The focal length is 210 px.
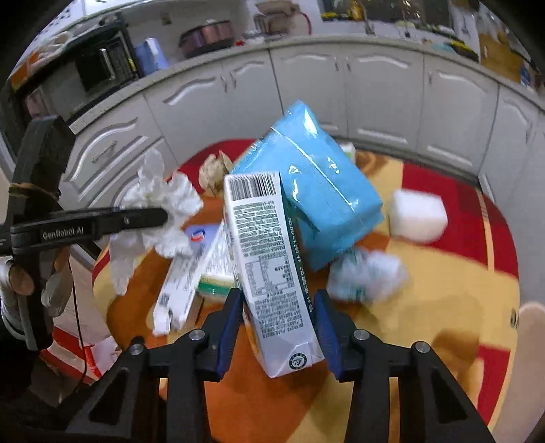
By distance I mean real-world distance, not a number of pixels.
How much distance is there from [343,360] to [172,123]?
0.898 meters

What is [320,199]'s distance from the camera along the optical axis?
0.444 ft

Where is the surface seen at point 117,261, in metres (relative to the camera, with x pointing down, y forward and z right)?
(0.017, 0.150, -0.141)

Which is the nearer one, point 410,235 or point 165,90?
point 410,235

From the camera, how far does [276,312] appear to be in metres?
0.102

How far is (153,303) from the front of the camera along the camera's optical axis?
18.9 centimetres

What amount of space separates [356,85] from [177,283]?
1.287m

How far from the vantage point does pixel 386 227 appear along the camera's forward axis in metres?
0.187

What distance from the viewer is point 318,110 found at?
1.147m

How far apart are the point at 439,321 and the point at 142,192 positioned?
269 millimetres

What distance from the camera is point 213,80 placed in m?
0.724

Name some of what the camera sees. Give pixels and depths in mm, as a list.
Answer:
- flat medicine box (191, 272): 172 mm
- white sponge (417, 214): 153 mm
- blue plastic pack (306, 184): 136 mm
- crumpled wrapper (368, 276): 130 mm

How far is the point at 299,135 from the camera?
0.446ft

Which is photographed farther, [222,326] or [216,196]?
[216,196]

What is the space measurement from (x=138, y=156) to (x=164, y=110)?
0.207 meters

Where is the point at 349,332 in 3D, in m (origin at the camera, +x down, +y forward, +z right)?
(0.038, 0.078, 0.031)

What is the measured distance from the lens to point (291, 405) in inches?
4.48

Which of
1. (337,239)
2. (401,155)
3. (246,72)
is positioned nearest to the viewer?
(337,239)
